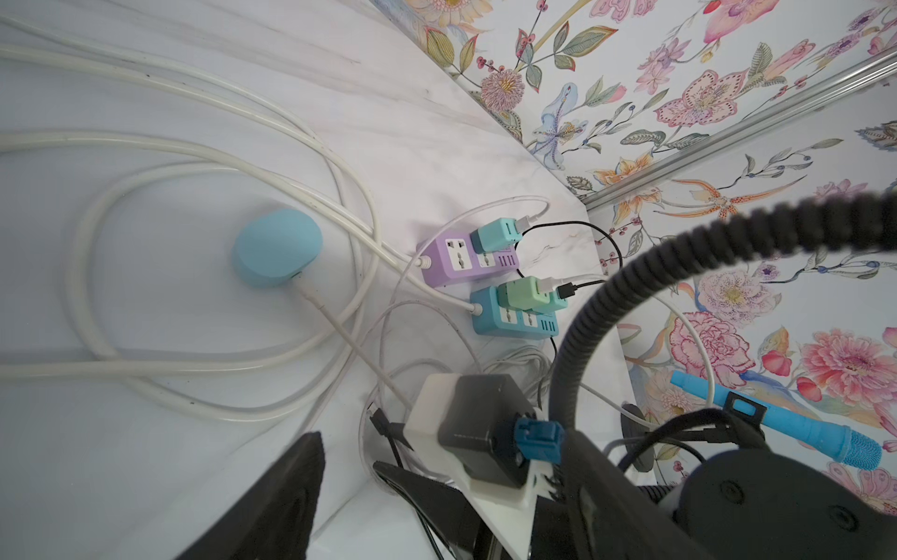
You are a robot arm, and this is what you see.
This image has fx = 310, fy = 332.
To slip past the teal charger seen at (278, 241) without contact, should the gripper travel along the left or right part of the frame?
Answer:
right
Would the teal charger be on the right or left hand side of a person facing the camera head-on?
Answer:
right
